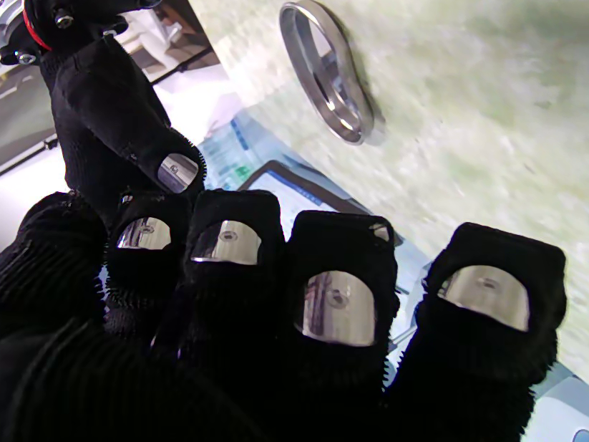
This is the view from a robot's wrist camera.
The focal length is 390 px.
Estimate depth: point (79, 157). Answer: 18.6 cm
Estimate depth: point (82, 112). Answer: 17.3 cm
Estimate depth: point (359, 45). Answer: 41.0 cm
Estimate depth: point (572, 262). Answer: 36.8 cm
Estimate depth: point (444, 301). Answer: 7.6 cm
